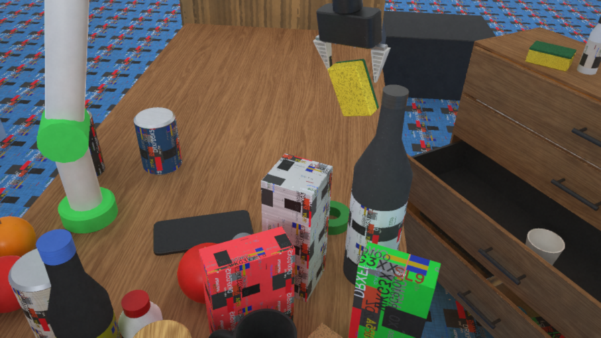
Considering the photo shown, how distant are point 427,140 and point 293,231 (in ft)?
5.80

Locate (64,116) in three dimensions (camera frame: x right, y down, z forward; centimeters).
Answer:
(-33.1, -7.4, 67.4)

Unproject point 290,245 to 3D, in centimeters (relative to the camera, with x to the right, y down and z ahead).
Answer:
(-1.2, 8.7, 54.3)

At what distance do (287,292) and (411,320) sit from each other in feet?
0.48

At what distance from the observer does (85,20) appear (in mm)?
625

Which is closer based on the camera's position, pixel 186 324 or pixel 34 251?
pixel 34 251

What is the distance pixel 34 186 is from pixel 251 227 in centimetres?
147.5

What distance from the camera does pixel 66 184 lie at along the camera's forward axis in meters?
0.74

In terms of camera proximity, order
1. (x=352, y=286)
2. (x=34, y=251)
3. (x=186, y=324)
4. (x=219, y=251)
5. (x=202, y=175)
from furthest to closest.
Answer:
(x=202, y=175) > (x=352, y=286) > (x=186, y=324) > (x=34, y=251) > (x=219, y=251)

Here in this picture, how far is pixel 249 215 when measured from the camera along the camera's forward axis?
32.04 inches

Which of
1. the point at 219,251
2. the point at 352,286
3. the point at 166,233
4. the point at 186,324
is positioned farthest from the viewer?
the point at 166,233

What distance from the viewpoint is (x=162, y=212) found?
82.6 centimetres

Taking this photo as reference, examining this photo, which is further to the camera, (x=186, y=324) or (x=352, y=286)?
(x=352, y=286)

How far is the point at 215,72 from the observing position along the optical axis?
4.244ft

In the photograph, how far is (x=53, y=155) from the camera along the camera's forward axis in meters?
0.69

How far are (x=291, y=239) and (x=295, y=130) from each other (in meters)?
0.47

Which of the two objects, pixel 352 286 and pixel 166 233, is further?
pixel 166 233

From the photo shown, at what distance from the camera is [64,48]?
2.045 feet

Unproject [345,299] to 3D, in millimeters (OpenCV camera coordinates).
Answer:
(64, 186, 684)

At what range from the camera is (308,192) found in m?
0.57

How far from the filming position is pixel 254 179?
0.91 metres

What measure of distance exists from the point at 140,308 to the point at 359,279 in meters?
0.24

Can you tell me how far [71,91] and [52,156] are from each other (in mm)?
103
